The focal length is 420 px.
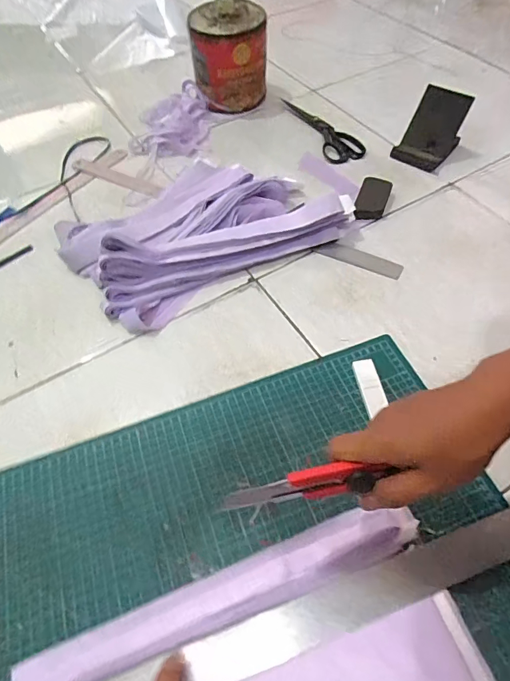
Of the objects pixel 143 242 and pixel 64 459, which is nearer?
pixel 64 459

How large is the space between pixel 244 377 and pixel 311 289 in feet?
0.56

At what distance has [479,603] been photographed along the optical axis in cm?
38.6

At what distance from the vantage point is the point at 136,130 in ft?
2.75

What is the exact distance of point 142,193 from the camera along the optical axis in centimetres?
71.8

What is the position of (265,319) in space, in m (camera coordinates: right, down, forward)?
(0.015, -0.029, 0.584)

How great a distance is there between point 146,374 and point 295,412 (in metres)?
0.19

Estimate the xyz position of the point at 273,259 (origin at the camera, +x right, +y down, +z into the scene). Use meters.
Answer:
(0.028, -0.121, 0.630)

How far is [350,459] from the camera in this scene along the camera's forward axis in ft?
1.07

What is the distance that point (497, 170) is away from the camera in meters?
0.74

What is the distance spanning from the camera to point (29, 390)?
0.52 meters

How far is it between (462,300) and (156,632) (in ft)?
1.74

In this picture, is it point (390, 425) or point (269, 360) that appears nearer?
point (390, 425)

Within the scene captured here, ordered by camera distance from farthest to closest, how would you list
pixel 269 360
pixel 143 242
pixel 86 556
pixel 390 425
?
pixel 143 242
pixel 269 360
pixel 86 556
pixel 390 425

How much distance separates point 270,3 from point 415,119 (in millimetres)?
725

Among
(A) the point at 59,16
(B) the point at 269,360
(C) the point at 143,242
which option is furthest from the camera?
(A) the point at 59,16

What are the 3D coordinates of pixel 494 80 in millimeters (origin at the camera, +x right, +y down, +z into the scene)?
(515, -558, 909)

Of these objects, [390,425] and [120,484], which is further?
[120,484]

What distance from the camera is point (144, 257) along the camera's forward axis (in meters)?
0.60

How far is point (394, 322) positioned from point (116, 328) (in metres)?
0.37

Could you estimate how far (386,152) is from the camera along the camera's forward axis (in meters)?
0.78

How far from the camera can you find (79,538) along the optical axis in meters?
0.43

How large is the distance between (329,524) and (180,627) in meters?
0.16
